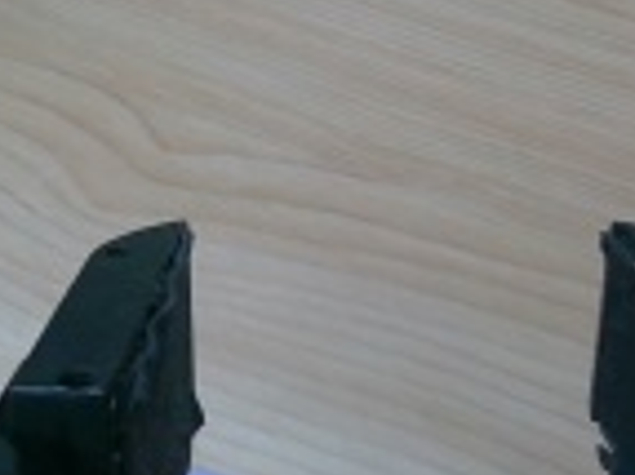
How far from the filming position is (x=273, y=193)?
0.249 meters

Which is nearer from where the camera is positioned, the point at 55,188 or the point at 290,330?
the point at 290,330

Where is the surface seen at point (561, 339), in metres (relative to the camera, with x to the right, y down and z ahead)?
(0.054, 0.022, 0.213)

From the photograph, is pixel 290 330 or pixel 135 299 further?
pixel 290 330

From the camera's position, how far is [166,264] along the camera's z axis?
0.093 metres

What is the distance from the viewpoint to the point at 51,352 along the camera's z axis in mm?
76

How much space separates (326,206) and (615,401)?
0.153 metres

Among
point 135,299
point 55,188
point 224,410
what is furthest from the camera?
point 55,188

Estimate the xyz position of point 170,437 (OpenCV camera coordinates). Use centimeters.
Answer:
(-1.3, 1.8, 8.7)

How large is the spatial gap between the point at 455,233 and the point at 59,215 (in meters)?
0.102

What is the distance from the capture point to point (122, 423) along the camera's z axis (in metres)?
0.072

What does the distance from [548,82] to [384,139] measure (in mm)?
49

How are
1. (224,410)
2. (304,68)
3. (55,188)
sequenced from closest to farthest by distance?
1. (224,410)
2. (55,188)
3. (304,68)

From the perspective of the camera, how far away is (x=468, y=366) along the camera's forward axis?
0.692 feet

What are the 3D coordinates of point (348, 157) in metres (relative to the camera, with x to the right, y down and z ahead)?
(0.008, -0.021, 0.254)

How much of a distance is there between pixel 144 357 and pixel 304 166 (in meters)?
0.178

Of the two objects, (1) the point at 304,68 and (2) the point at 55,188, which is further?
(1) the point at 304,68

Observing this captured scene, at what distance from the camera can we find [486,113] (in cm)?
25.9

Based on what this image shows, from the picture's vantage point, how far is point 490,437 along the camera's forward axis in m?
0.200

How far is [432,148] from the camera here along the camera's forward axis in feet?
0.831

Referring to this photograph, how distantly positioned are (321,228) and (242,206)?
0.022 m

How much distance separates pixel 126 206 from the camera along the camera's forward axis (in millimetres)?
251

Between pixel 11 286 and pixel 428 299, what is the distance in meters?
0.102
